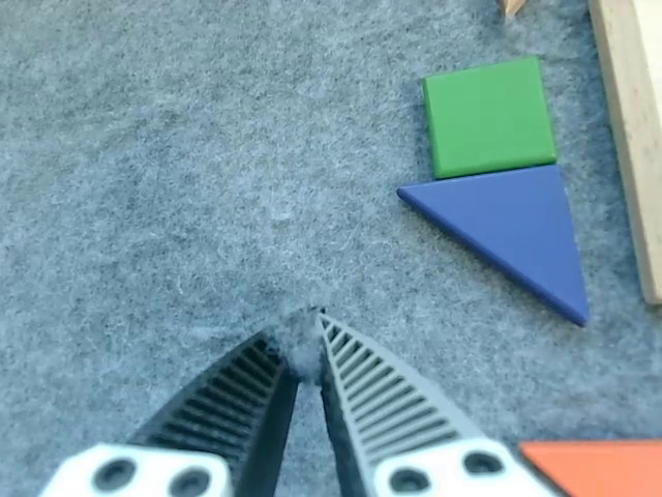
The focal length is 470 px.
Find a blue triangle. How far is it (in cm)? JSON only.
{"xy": [511, 216], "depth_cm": 13.3}
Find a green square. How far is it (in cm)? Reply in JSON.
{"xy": [488, 114], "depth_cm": 14.0}
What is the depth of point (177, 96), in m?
0.182
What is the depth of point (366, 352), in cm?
10.8
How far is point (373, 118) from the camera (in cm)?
16.0
